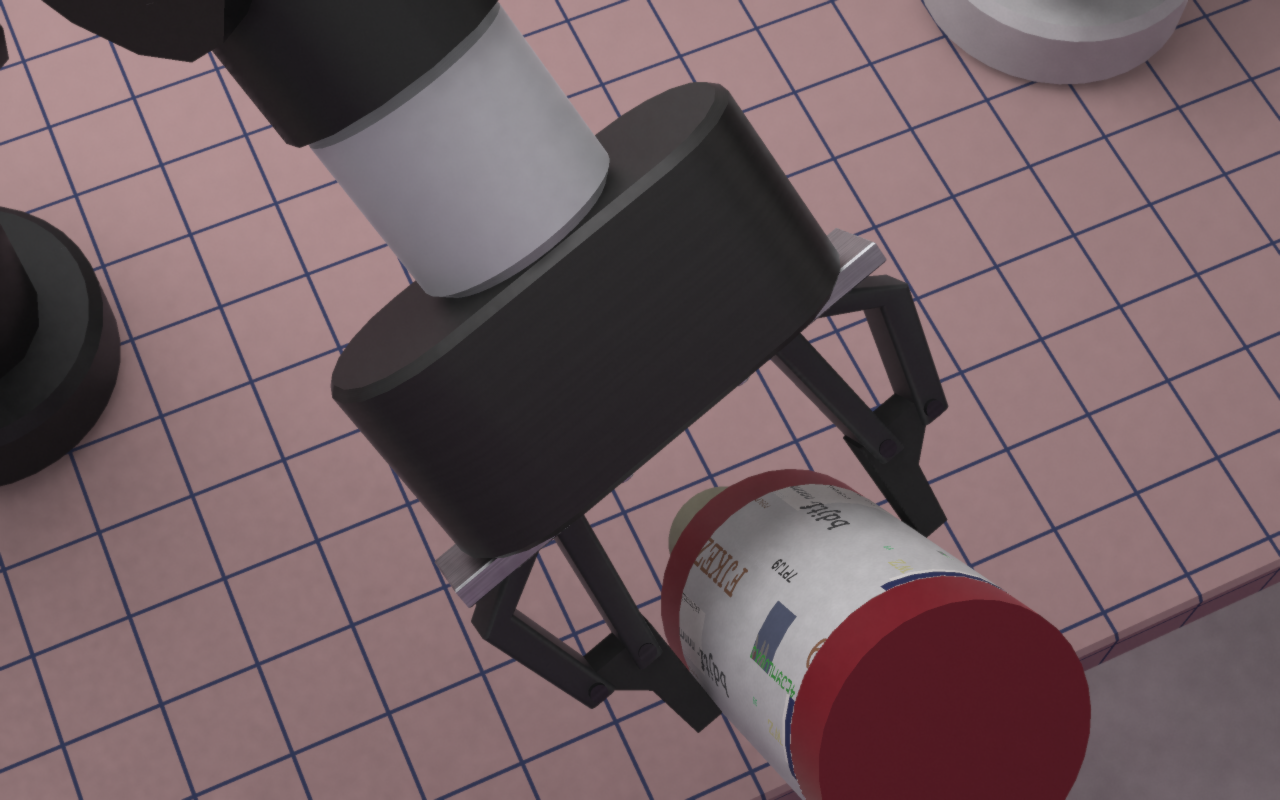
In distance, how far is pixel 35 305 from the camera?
2.127 ft

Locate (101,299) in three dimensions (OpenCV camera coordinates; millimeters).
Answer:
(-185, -35, 658)

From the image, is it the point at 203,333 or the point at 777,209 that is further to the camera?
the point at 203,333

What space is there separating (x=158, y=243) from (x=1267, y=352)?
408 mm

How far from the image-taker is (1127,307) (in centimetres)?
70.2

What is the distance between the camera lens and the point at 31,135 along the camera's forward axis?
2.377ft

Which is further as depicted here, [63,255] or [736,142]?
[63,255]

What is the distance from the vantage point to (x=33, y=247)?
66.3 centimetres

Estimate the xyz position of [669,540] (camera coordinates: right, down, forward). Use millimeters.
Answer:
(8, 39, 537)

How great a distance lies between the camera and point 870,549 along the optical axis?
43.5cm

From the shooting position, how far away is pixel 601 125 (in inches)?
28.83

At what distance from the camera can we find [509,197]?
1.303ft

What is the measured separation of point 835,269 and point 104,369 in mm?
322

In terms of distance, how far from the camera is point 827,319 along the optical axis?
0.697 m

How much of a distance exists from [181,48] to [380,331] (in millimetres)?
80

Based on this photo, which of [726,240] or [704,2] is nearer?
[726,240]

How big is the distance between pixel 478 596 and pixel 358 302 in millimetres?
282
